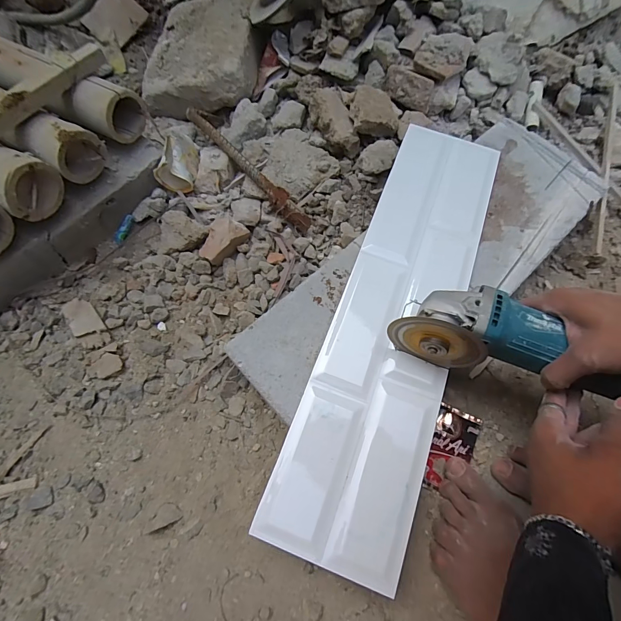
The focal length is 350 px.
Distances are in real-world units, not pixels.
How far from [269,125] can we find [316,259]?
11.60 inches

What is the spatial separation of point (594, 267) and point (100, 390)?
77.0 centimetres

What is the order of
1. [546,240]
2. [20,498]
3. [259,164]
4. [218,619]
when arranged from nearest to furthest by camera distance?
[218,619] → [20,498] → [546,240] → [259,164]

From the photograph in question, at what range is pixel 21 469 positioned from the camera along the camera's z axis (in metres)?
0.42

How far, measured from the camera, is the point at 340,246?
0.54 metres

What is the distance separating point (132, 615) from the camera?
1.130 ft

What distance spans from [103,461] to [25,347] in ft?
0.68

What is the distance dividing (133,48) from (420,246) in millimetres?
792

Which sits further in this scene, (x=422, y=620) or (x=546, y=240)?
(x=546, y=240)

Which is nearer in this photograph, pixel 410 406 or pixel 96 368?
pixel 410 406

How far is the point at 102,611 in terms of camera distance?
1.141ft

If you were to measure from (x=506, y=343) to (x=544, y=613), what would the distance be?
212 millimetres

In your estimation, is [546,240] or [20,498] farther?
[546,240]

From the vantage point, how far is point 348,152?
0.56 m

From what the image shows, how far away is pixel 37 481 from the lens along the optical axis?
1.351ft

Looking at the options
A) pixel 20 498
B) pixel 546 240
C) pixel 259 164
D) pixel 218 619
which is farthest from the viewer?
pixel 259 164

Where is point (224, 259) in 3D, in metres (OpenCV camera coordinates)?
(-0.135, -0.080, 0.546)

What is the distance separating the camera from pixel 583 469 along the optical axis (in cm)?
26.7

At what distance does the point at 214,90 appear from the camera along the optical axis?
60.2 cm

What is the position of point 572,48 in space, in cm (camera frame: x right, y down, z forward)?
(49.8, -49.8, 65.8)

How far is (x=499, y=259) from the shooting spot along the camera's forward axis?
1.579 ft

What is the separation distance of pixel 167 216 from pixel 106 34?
20.89 inches

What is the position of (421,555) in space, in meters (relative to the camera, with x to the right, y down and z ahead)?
(0.127, 0.281, 0.398)
